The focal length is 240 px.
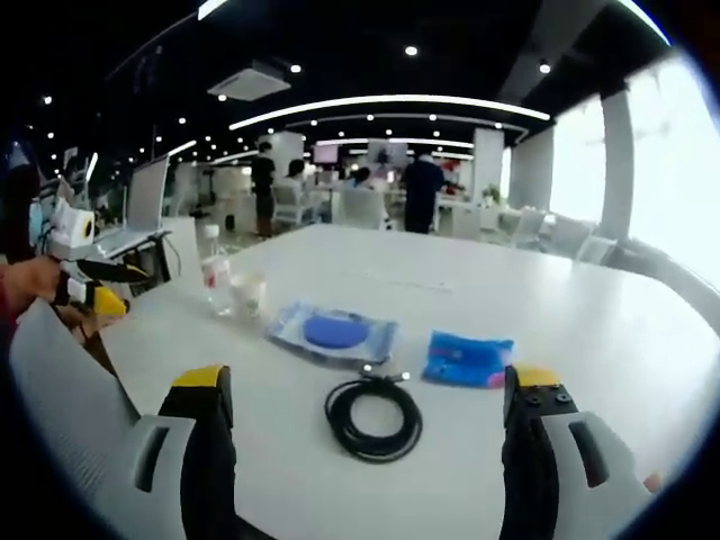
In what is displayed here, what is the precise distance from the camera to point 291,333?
0.37 meters

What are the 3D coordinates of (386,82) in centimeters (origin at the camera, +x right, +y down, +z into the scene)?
(34.7, -301.1, 308.2)

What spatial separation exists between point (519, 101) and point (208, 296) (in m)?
4.86

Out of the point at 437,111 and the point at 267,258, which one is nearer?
the point at 267,258

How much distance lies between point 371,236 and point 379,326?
72.5 cm

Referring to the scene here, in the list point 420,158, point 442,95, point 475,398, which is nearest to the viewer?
point 475,398

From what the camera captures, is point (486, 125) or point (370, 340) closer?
point (370, 340)

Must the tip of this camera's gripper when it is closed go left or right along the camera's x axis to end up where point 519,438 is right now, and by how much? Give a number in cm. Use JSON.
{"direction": "right", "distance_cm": 4.0}

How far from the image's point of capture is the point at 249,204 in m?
4.20

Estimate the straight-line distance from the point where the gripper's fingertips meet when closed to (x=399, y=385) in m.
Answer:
0.19

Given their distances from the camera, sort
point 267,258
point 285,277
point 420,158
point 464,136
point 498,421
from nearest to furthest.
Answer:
point 498,421
point 285,277
point 267,258
point 420,158
point 464,136

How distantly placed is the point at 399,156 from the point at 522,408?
12.290 ft

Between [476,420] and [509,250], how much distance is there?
3.148ft

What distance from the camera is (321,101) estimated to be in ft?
12.16

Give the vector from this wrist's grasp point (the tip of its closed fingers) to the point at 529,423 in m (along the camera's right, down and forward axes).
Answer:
(0.045, -0.001, -0.074)

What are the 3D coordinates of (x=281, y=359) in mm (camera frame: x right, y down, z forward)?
(-124, 140, 321)

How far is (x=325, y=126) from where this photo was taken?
202.80 inches

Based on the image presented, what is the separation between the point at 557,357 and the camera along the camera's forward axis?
29.8 centimetres

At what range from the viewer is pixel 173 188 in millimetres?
3434

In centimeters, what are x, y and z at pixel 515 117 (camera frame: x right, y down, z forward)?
(326.9, -322.1, 368.3)

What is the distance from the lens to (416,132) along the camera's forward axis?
5272 millimetres

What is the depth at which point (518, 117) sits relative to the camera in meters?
3.66

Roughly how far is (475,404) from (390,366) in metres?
0.13

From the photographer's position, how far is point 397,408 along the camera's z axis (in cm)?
24.8

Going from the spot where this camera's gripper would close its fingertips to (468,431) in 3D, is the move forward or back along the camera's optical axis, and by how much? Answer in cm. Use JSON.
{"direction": "forward", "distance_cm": 7.8}

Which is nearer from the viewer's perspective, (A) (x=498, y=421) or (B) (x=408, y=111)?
(A) (x=498, y=421)

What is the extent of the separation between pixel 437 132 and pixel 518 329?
6143mm
